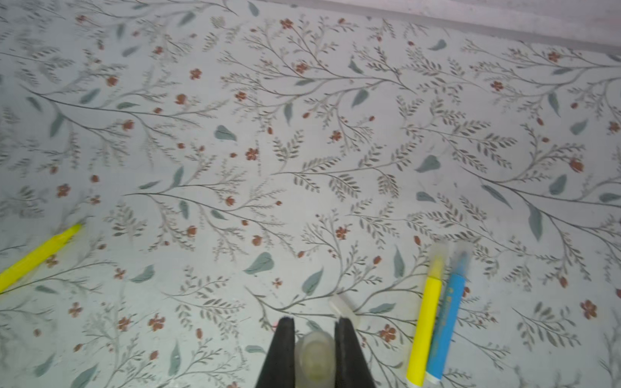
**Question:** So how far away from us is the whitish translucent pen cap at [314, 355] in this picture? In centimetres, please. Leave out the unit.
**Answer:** 7.4

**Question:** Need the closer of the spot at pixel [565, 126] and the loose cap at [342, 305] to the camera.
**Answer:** loose cap at [342, 305]

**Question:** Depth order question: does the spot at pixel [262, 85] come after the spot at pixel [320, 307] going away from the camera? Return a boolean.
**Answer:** true

